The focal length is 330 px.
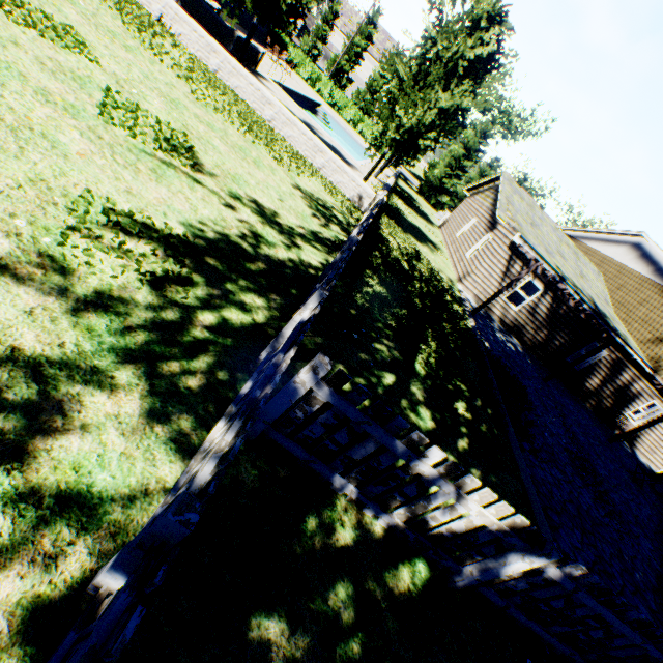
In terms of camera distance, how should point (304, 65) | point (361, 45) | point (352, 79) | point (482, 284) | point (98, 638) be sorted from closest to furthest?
point (98, 638), point (482, 284), point (304, 65), point (361, 45), point (352, 79)

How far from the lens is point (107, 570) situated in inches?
67.4

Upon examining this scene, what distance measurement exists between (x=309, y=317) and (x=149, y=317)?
1728mm

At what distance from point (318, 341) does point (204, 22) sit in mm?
19492

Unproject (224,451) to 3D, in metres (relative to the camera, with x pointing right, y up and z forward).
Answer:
(-0.63, -0.71, 1.95)

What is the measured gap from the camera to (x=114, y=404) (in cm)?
272

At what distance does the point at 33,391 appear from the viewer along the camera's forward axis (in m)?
2.43

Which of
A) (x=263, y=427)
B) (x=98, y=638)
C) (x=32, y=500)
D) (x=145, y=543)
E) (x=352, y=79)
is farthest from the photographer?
(x=352, y=79)

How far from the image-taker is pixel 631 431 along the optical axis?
606 inches

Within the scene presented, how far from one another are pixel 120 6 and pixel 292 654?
15721 mm

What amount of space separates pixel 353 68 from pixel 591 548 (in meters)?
63.7

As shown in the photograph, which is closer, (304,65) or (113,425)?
(113,425)

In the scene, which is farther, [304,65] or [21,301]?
[304,65]

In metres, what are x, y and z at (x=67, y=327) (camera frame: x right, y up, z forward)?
(-2.29, 0.03, 2.88)

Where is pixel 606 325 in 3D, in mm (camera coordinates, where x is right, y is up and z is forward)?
(13366, 277, 16109)

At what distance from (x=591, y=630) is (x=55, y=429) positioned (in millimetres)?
5746

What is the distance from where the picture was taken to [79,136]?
4707 millimetres

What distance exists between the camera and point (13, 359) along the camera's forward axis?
8.11ft

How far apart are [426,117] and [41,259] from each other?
505 inches

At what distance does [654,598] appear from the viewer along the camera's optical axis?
7324mm

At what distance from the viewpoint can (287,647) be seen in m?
2.42

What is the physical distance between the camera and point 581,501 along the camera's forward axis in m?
8.28

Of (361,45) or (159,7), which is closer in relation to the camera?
(159,7)
